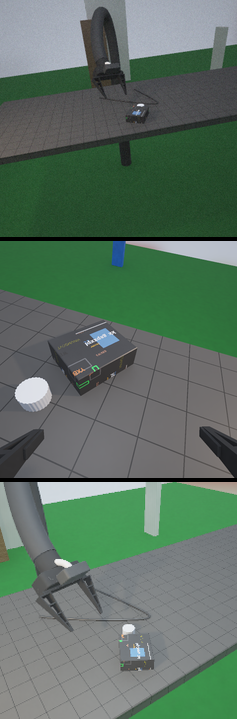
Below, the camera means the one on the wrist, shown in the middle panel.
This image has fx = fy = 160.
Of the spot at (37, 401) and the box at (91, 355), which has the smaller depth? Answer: the spot at (37, 401)
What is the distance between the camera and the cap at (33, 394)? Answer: 15.2 centimetres
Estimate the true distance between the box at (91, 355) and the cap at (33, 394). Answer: 6.9 centimetres
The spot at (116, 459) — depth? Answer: 13.8 centimetres
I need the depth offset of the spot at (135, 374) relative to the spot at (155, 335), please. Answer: -5.9 centimetres
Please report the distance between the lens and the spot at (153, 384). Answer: 19.5 centimetres
